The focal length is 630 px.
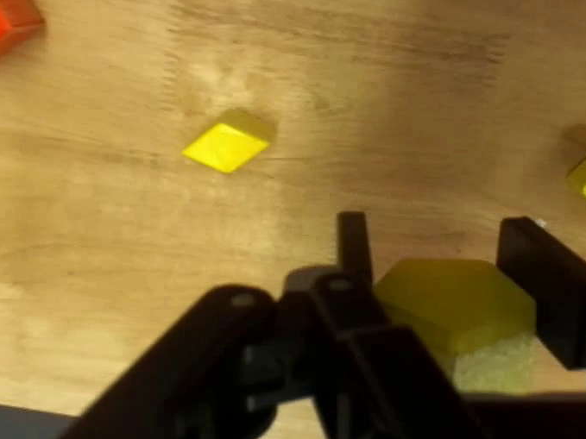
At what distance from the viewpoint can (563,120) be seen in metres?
0.26

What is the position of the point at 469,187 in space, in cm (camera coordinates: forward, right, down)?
(27.2, 7.7, -1.4)

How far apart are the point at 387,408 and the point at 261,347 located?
3.5cm

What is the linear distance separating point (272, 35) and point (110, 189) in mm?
100

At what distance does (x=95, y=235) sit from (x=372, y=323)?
0.697ft

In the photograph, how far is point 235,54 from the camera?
0.850ft

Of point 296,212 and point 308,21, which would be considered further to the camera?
point 296,212

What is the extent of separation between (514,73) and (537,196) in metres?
0.06

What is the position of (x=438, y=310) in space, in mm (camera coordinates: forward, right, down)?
(138, 32, 20)

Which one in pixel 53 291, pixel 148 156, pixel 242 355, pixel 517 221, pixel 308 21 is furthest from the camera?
pixel 53 291

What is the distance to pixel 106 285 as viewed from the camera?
304 mm

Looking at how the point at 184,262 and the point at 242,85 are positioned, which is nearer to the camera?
the point at 242,85

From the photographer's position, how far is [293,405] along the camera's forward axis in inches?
12.64

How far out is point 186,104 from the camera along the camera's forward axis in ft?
0.88

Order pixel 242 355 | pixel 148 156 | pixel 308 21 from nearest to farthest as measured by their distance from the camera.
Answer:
pixel 242 355
pixel 308 21
pixel 148 156

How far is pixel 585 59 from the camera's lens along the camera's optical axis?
247 mm

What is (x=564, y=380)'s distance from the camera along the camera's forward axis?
30.4 cm

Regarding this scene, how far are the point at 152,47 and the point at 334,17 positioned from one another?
75mm

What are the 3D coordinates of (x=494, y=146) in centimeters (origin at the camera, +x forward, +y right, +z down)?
(26.4, 8.6, -3.1)

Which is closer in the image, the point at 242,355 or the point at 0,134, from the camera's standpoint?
the point at 242,355

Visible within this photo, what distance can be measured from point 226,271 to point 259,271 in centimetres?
1.5

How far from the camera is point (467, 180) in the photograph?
27.1 cm

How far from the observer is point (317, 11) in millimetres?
250
